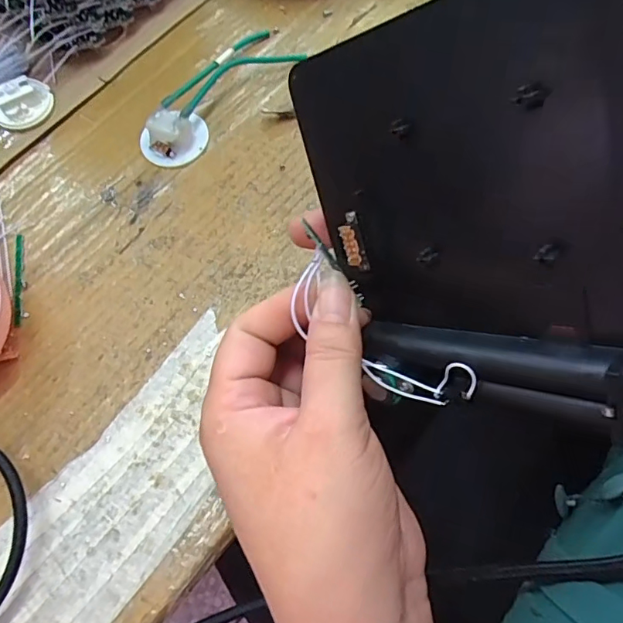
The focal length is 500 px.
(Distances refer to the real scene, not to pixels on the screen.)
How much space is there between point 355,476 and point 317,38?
0.307 m

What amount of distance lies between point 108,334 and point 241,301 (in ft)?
0.241

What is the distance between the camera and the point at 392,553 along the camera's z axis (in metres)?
0.154

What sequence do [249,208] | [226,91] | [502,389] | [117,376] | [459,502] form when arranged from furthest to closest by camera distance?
[226,91] > [249,208] > [117,376] > [459,502] > [502,389]

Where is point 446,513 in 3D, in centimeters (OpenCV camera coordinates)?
(6.2, 9.3, 23.1)

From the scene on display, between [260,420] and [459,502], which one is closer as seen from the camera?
[260,420]

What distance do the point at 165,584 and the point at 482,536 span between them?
0.472 ft

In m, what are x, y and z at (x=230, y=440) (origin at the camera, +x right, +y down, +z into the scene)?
(-0.027, 0.043, 0.170)

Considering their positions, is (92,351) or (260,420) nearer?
(260,420)

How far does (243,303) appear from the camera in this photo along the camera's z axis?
10.87 inches

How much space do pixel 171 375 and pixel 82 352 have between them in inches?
2.01

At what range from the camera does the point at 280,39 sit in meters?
0.347

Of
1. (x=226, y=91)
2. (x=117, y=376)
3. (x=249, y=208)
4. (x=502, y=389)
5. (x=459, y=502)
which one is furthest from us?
(x=226, y=91)

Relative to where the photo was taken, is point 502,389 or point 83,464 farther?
point 83,464

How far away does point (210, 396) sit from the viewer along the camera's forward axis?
182 mm

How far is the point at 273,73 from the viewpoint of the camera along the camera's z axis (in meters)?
0.338

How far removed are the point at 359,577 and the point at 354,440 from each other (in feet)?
0.126

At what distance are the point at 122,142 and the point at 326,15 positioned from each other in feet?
0.554

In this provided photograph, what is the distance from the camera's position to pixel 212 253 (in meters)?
0.289

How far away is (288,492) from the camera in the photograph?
15.2cm

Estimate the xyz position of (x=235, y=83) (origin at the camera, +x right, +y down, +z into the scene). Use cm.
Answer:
(-5.1, -15.1, 33.6)

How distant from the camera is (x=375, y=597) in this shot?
14.6 centimetres

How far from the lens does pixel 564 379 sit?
151mm
